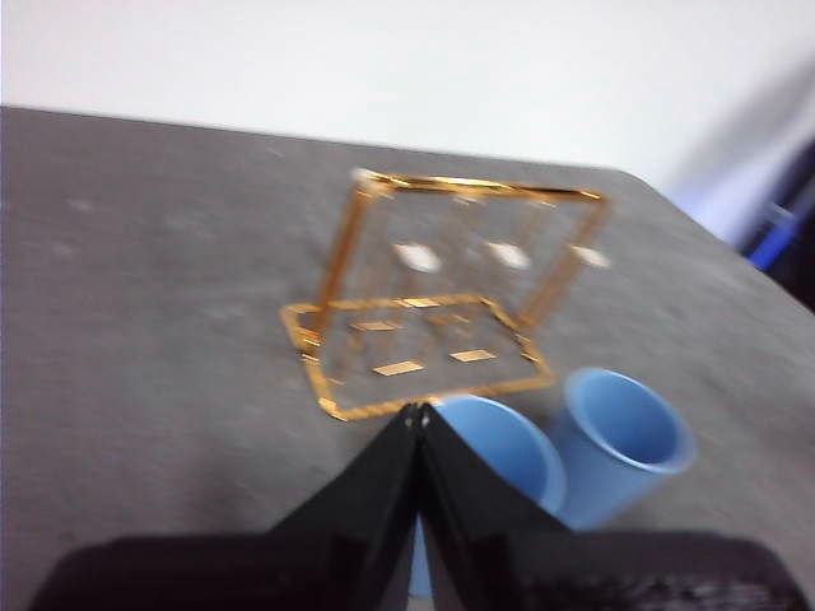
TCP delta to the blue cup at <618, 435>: right: 0.147 m, down: 0.165 m and forward: 0.248 m
